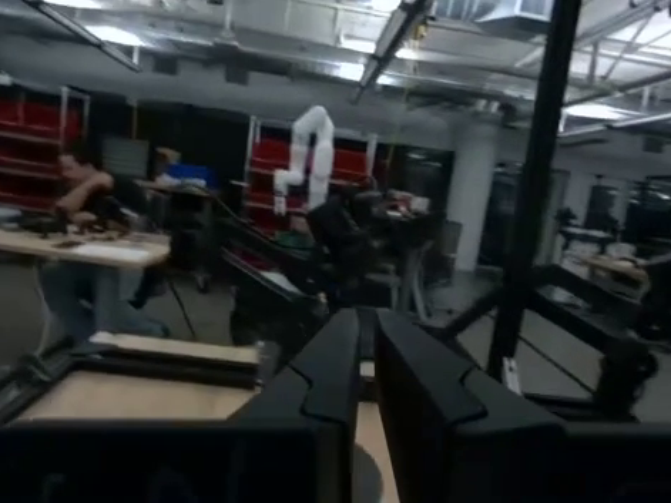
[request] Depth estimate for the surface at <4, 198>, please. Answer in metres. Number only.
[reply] 4.83
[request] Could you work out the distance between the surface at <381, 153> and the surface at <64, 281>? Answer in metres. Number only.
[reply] 3.47
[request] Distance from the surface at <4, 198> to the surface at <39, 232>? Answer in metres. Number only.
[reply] 3.18
